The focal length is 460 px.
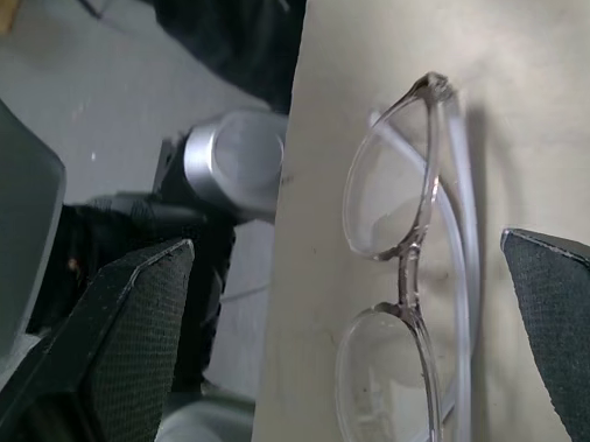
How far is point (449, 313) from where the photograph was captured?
4.86 inches

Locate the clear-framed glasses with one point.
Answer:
[408,282]

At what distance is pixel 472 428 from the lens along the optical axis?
4.47 inches

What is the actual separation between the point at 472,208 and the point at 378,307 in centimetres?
3.9

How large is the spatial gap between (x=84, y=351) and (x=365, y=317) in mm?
90

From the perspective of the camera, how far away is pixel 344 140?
0.163 m

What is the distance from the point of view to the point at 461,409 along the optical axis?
11.3cm

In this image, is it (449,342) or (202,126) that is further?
(202,126)

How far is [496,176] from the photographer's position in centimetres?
12.9

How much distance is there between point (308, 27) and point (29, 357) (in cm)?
15.7

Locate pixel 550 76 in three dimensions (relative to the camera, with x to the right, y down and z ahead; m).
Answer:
(0.073, -0.041, 0.128)

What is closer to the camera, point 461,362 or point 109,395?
point 109,395

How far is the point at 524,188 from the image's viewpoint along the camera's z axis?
123 millimetres

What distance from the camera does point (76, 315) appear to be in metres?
0.068

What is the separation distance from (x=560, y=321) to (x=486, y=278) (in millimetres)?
44

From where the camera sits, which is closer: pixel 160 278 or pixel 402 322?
pixel 160 278

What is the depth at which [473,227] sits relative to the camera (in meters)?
0.126

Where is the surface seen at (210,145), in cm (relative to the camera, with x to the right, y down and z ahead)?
(-6.2, -5.6, 34.3)
